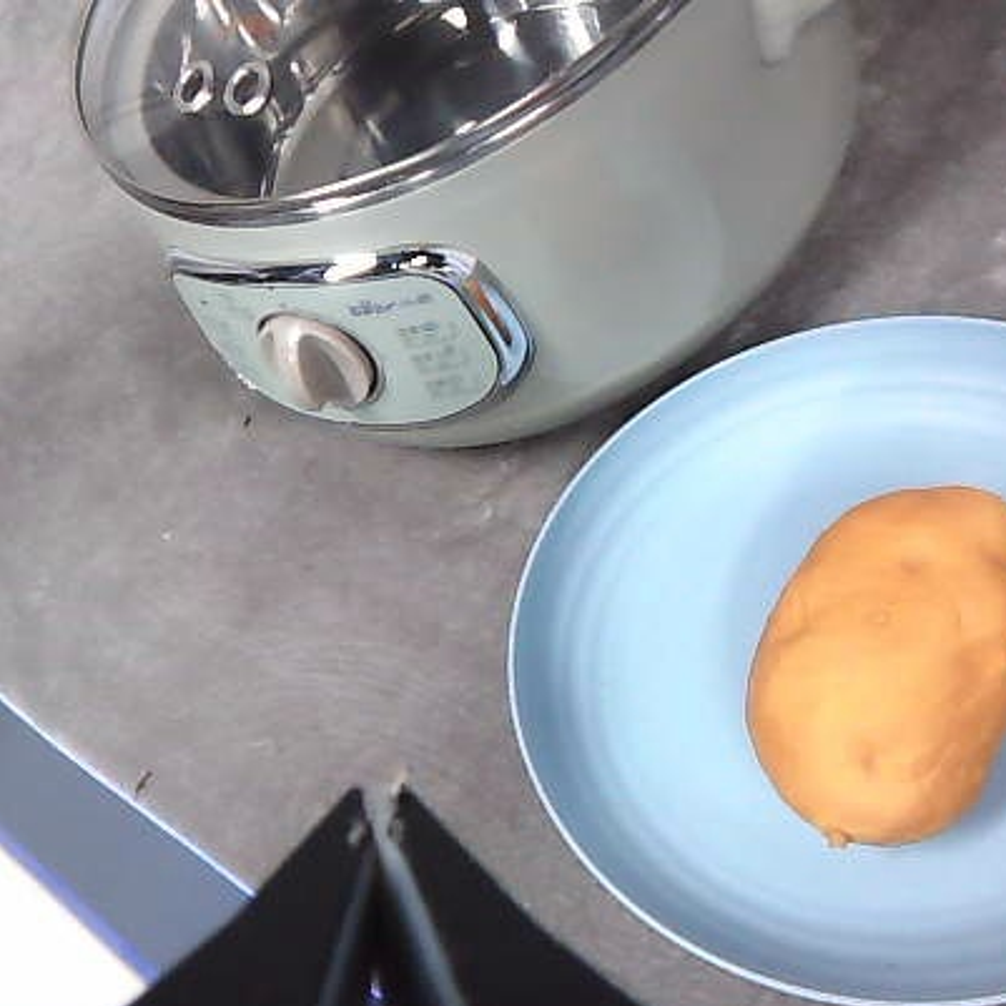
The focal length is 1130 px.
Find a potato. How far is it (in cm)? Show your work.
Pixel: (896, 645)
Endpoints: (890, 495), (890, 844)
Span in pixels = 844 - 495 = 349 px
Real span ~ 8.6 cm
Depth = focal length * real span / span in pixels = 1130 * 8.6 / 349 = 27.8 cm
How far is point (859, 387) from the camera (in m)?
0.35
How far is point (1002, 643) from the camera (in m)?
0.26
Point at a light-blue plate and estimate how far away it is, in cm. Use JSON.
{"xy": [668, 550], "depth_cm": 36.1}
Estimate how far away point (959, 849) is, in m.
0.29
